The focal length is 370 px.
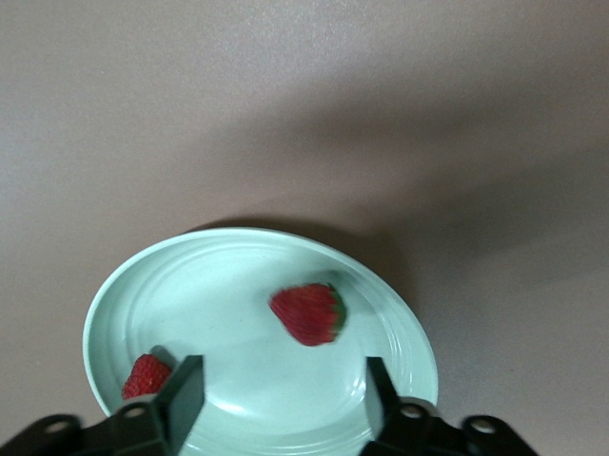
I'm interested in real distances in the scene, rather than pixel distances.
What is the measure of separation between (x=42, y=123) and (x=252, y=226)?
116 mm

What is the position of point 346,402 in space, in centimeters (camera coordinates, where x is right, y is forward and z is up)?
(2.5, 23.2, -10.8)

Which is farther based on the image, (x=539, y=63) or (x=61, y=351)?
(x=61, y=351)

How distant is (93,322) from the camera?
7.72 inches

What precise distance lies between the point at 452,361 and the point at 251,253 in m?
0.135

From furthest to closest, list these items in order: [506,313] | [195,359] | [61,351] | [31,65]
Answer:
[61,351]
[506,313]
[31,65]
[195,359]

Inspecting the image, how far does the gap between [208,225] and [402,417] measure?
13.4 cm

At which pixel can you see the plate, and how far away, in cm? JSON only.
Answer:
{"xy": [124, 294], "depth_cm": 20.1}

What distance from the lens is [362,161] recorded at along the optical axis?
0.176 meters

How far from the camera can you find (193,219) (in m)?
0.197

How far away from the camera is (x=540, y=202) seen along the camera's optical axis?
0.579ft

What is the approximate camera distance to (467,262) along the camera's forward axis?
19.2cm

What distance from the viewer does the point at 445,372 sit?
0.222 meters

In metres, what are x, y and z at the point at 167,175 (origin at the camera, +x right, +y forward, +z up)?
(-0.071, 0.188, 0.029)

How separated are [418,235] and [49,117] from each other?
7.61 inches

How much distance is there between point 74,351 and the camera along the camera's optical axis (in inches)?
9.59

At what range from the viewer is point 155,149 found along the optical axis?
7.20 inches

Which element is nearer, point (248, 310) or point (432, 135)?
point (432, 135)
